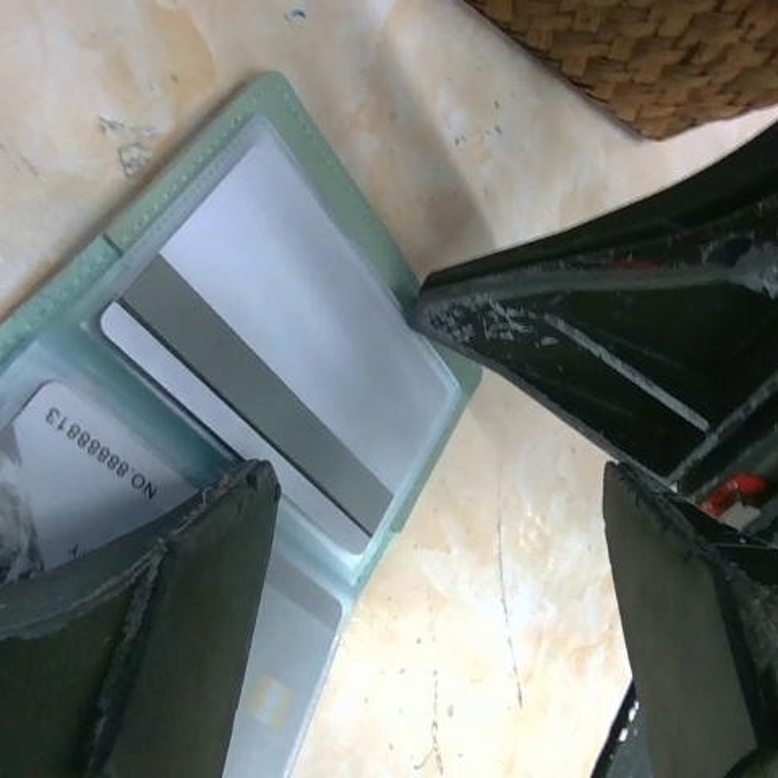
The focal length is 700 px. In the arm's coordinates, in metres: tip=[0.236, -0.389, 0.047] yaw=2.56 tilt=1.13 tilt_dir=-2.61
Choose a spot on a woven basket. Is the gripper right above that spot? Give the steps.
Woven basket: pixel (684, 64)
Spot straight below the gripper: (335, 473)
Gap right in the picture ≈ 0.108 m
Gap up in the picture ≈ 0.134 m
Picture right, in the arm's axes = (cos(yaw), sin(yaw)) = (cos(2.56), sin(2.56)) = (-0.836, 0.549)
Picture up, in the arm's axes = (-sin(yaw), cos(yaw)) = (-0.549, -0.836)
Move = gap right * picture right + gap up * picture up = 0.108 * (-0.836, 0.549) + 0.134 * (-0.549, -0.836) = (-0.164, -0.053) m
Target = tip + move = (0.236, -0.389) + (-0.164, -0.053) = (0.072, -0.442) m
Distance to move = sqrt((-0.164)^2 + (-0.053)^2) = 0.172 m
Lined up (within 0.02 m)? 0.172 >= 0.02, so no
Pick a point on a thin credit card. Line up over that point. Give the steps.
Thin credit card: pixel (68, 485)
Spot straight below the gripper: (335, 473)
Gap right in the picture ≈ -0.062 m
Gap up in the picture ≈ 0.000 m
Picture right, in the arm's axes = (cos(yaw), sin(yaw)) = (cos(2.56), sin(2.56)) = (-0.836, 0.549)
Picture up, in the arm's axes = (-sin(yaw), cos(yaw)) = (-0.549, -0.836)
Move = gap right * picture right + gap up * picture up = -0.062 * (-0.836, 0.549) + 0.000 * (-0.549, -0.836) = (0.052, -0.034) m
Target = tip + move = (0.236, -0.389) + (0.052, -0.034) = (0.288, -0.423) m
Distance to move = sqrt(0.052^2 + (-0.034)^2) = 0.062 m
Lined up before the move (within 0.02 m)? 0.062 >= 0.02, so no
